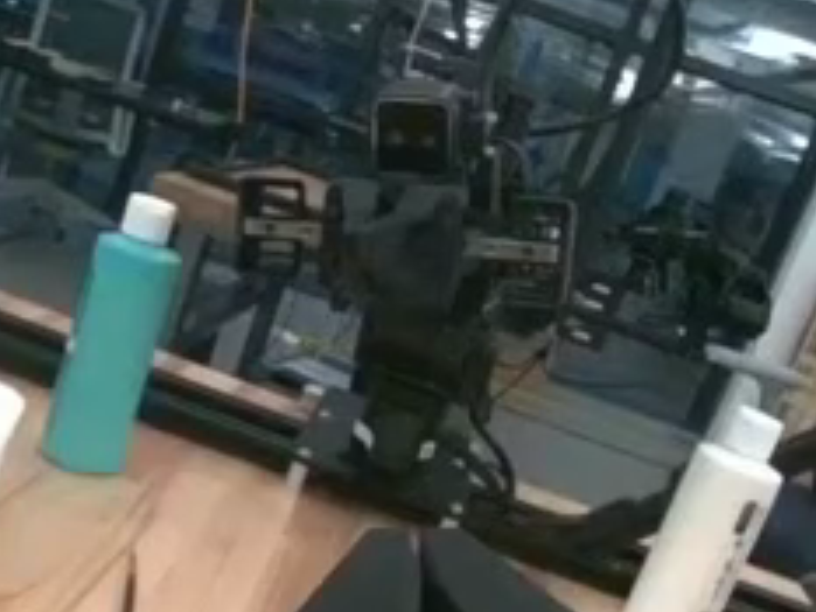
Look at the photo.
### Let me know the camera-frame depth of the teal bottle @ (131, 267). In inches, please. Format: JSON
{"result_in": 25.2}

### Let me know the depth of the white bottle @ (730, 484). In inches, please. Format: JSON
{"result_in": 24.7}

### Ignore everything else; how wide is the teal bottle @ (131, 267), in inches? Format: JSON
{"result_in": 1.9}

